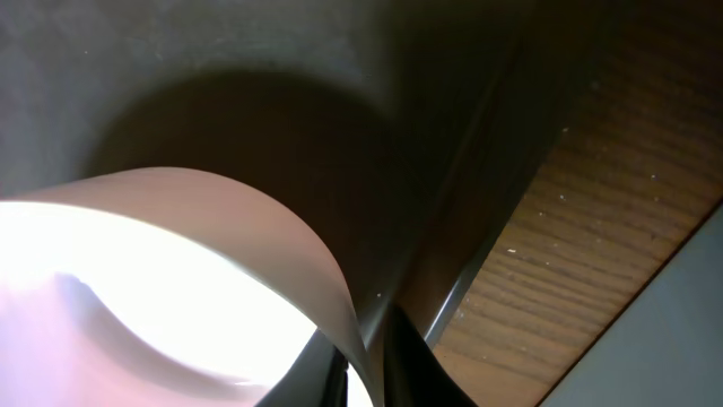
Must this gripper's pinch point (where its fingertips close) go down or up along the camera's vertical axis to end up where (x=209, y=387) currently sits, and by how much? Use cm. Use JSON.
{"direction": "down", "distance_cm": 3.1}

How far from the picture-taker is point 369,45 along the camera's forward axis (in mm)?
89

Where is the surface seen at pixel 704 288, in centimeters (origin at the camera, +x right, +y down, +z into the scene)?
(10.0, 2.5, 10.4)

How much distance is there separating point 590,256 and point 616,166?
0.03 m

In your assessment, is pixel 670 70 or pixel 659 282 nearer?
pixel 670 70

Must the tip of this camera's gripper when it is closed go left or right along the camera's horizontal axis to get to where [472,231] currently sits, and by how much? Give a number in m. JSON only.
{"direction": "right", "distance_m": 0.035}

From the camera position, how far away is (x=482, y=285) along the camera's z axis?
0.397ft

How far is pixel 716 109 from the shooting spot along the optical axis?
0.306 ft

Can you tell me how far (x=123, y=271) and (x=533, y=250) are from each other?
0.410 feet

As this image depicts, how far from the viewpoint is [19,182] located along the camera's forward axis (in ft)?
0.36

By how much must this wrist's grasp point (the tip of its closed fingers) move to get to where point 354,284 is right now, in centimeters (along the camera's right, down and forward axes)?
(-0.1, -0.7, 2.7)

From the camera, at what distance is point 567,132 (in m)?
0.10

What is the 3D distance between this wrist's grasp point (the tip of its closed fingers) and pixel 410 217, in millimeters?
37

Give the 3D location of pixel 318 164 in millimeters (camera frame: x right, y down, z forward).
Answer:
(-11, -11, 104)

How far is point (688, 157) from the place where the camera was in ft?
0.33

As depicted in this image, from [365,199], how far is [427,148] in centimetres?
2.3

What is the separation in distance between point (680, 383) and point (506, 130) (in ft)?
0.29

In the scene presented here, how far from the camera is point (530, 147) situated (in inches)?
3.93

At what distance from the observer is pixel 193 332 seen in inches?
4.73

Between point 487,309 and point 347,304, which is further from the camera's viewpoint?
point 487,309

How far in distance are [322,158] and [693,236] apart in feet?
0.38

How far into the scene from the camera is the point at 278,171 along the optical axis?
105 millimetres

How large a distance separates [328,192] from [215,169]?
0.110 feet

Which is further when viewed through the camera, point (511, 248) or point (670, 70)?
point (511, 248)

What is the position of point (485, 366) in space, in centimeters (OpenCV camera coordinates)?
(4.8, 6.2, 13.7)
